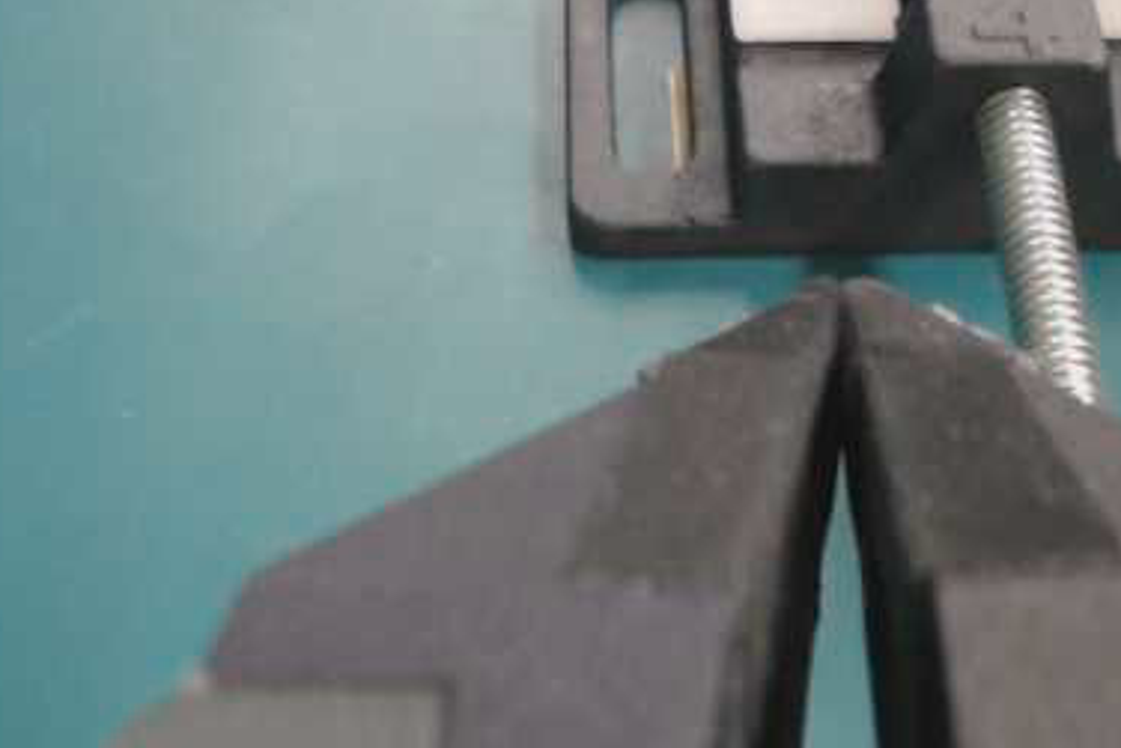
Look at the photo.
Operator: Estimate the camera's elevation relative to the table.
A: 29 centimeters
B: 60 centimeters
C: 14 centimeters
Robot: A
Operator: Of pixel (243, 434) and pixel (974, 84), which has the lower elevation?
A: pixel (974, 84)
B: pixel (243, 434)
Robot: B
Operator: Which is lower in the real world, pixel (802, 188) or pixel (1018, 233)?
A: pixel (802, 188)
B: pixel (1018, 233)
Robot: A
